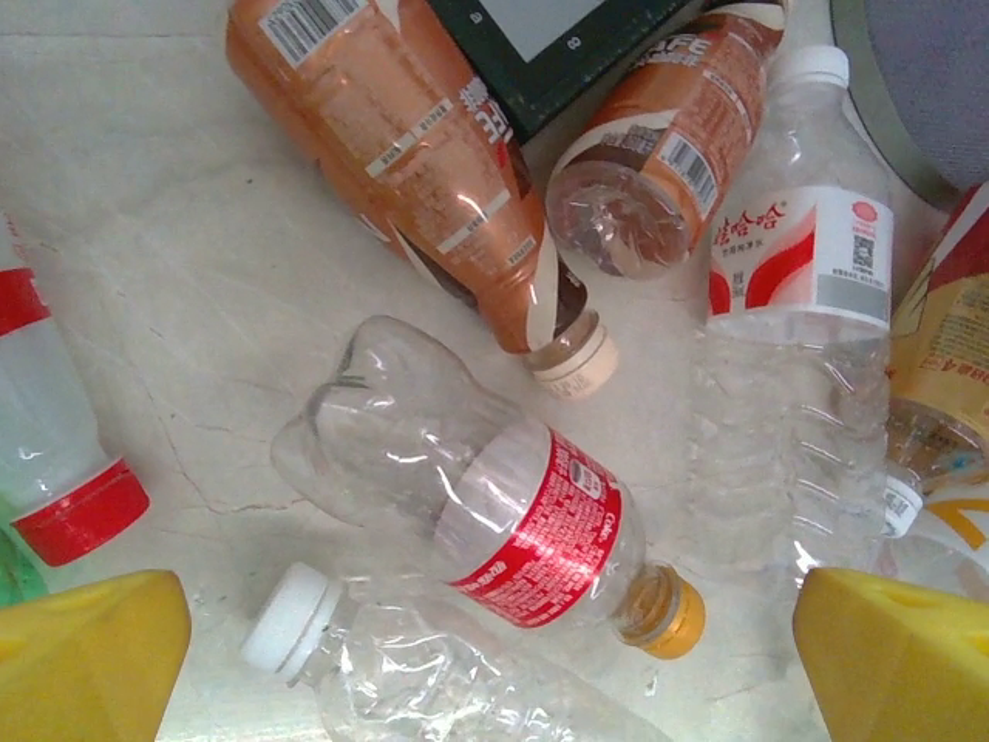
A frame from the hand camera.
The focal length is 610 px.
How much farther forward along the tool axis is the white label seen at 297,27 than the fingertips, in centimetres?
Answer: ~11.3 cm
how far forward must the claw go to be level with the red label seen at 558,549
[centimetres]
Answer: ~6.8 cm
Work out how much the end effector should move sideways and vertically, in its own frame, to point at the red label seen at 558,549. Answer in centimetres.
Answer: 2.1 cm right, then 5.1 cm down
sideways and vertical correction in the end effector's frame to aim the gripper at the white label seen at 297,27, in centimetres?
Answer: 5.0 cm left, then 8.5 cm up
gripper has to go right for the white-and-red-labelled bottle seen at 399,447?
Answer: No
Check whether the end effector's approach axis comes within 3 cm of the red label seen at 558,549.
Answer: No
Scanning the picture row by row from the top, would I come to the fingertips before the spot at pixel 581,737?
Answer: Yes
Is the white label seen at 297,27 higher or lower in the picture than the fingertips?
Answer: Higher
